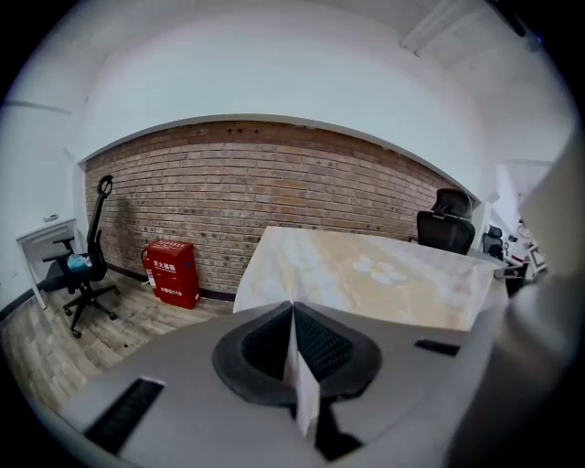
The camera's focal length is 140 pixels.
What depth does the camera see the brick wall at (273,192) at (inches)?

The brick wall at (273,192) has a depth from the camera of 36.2 in.

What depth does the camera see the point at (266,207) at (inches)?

The point at (266,207) has a depth from the camera of 37.2 in.

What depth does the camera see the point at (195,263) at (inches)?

The point at (195,263) has a depth from the camera of 40.2 in.

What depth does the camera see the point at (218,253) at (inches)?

The point at (218,253) has a depth from the camera of 39.7 in.

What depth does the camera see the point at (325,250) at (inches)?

The point at (325,250) has a depth from the camera of 20.5 in.

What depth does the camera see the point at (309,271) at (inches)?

The point at (309,271) has a depth from the camera of 14.3 in.

